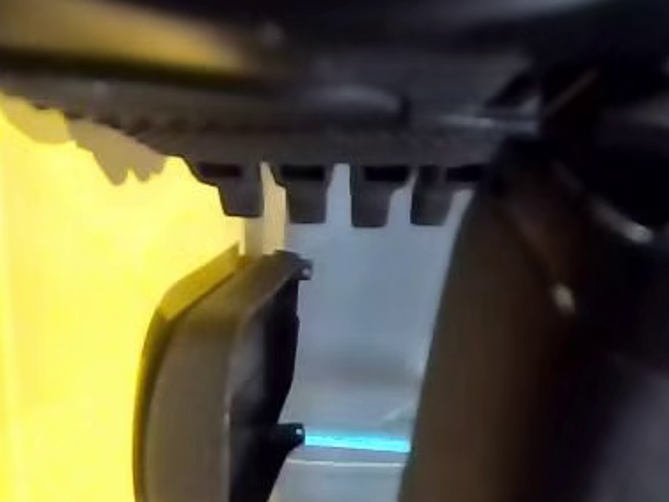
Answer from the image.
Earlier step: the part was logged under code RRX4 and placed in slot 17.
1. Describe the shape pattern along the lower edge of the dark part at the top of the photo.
It has a row of blocky, tooth-like projections with gaps between them.
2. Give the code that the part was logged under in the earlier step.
RRX4
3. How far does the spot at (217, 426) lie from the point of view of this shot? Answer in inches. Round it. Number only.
9
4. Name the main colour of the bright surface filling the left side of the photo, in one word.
Yellow
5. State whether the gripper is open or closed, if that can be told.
It can't be told for sure, because the dark parts in view are too blurry and close up to make out the gripper's state.
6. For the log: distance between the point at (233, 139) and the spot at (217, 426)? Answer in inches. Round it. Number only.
7
